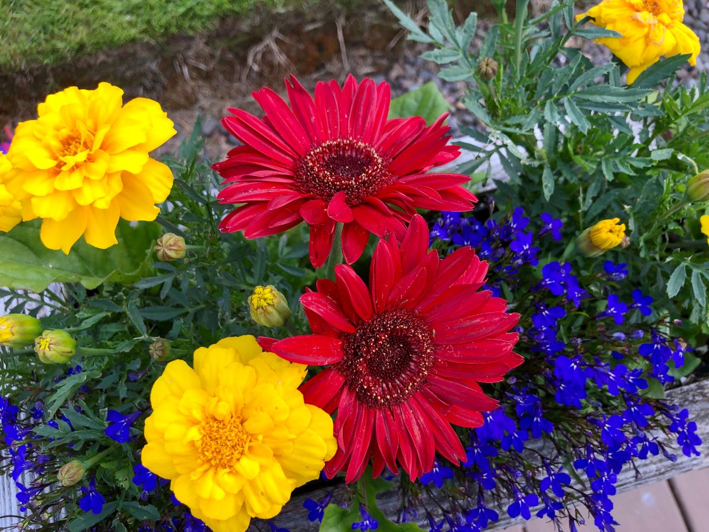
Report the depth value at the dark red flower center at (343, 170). 32.3 cm.
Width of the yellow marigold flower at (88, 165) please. 6.1 cm.
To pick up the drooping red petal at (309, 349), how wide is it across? 1.0 cm.
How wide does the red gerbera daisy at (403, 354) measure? 9.2 cm.
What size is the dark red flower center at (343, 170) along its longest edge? 3.6 cm.
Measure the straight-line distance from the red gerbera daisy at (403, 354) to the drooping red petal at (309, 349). 4.3 cm.
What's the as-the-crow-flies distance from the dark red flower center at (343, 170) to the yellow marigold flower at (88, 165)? 9.4 cm.
